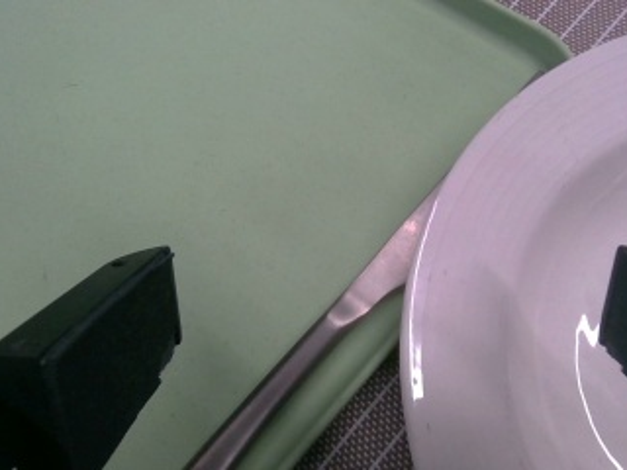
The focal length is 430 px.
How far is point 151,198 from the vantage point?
0.184 meters

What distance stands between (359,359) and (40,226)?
0.484 ft

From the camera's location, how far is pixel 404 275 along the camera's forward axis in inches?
5.92

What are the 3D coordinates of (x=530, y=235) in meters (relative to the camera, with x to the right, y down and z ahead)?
(0.065, 0.000, 0.124)

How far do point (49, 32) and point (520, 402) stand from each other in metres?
0.264

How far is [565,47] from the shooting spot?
15.5 centimetres

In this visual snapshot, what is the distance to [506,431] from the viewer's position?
111 mm

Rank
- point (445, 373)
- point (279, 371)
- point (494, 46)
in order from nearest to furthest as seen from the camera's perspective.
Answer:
point (445, 373)
point (279, 371)
point (494, 46)

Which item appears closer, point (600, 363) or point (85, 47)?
point (600, 363)

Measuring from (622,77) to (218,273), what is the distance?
15.4 centimetres

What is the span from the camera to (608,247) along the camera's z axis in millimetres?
133

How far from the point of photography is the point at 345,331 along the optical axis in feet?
0.495

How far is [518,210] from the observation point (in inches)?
4.88

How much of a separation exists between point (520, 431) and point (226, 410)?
97 mm

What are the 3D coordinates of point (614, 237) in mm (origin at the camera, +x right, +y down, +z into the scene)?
(100, 1, 133)

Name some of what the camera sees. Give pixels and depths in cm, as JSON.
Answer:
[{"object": "metal utensil handle", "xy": [345, 324], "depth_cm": 15.1}, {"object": "green tray", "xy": [230, 147], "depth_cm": 18.4}, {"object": "white plate", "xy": [622, 196], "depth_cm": 13.1}]

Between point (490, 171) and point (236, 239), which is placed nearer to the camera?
point (490, 171)

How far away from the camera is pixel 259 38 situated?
197 millimetres
